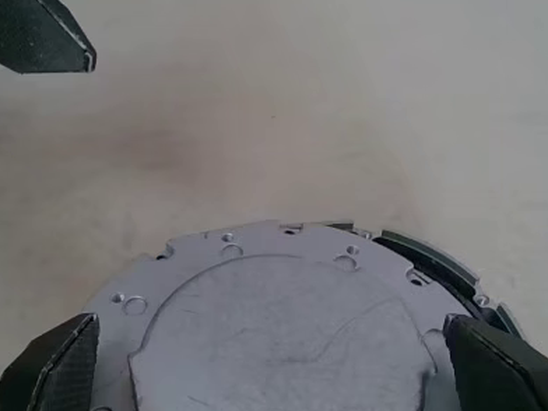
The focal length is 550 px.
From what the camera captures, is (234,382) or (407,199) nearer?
(234,382)

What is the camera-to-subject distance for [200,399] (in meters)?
0.090

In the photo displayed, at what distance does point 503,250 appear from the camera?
0.169 meters

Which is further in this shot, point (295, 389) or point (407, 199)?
point (407, 199)

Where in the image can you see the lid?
[283, 376]

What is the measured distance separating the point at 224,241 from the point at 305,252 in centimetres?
1.8

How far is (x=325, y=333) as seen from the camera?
10.3cm

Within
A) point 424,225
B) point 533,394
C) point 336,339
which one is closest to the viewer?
point 533,394

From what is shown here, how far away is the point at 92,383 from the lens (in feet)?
0.312

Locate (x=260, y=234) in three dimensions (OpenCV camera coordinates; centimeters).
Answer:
(-0.3, 0.6, 12.4)

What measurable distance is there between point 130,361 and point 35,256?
0.094m

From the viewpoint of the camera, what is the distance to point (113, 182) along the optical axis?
0.198m

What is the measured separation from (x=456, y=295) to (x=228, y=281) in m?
0.056

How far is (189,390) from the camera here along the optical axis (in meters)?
0.092

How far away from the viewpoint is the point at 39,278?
0.544 feet

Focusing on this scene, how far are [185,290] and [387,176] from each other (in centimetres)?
10.6

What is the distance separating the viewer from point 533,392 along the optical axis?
0.254ft

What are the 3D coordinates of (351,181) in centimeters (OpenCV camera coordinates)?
(2.6, -0.8, 19.4)
